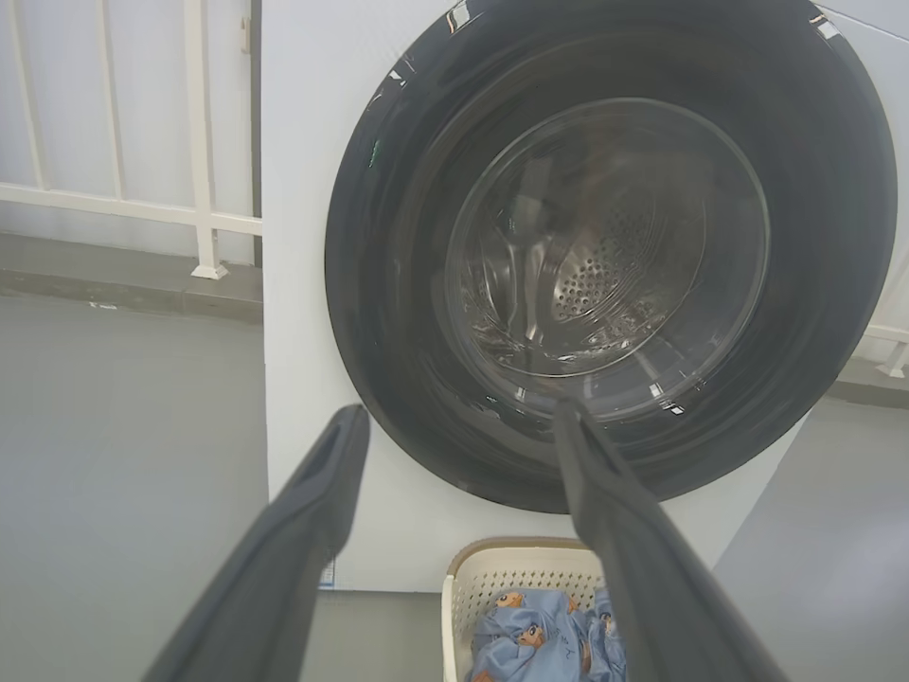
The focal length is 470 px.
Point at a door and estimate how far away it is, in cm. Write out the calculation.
Position in the image: (398, 237)
Endpoints: (325, 256), (890, 256)
Apparent span = 890 - 325 = 565 px
Physical span ≈ 45.4 cm
Depth = focal length * physical span / apparent span = 470 * 45.4 / 565 = 37.8 cm
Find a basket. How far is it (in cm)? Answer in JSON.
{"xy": [475, 568], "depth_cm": 53.1}
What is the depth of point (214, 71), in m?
0.922
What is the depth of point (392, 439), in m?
0.428
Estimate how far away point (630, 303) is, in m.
0.467
